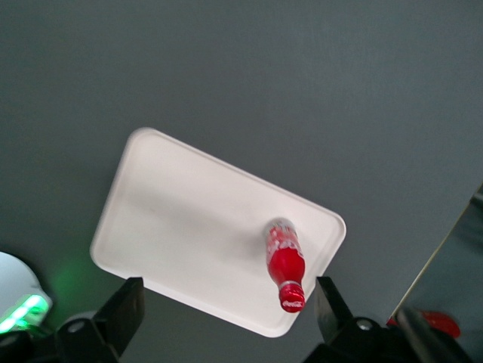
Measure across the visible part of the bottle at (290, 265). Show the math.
Real size ≈ 4.9 cm
Opposite edges: (267, 266), (305, 265)
Apparent size = √((305 − 267)² + (266 − 265)²) = 38 px
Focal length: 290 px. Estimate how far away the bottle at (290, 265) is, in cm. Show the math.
Distance from the camera = focal length × real size ÷ apparent size = 290 × 4.9 ÷ 38 = 37.4 cm
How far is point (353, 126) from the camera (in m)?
0.453
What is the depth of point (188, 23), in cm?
41.9
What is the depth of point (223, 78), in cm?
43.7
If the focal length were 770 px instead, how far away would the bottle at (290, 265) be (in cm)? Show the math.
Distance from the camera = focal length × real size ÷ apparent size = 770 × 4.9 ÷ 38 = 99.3 cm
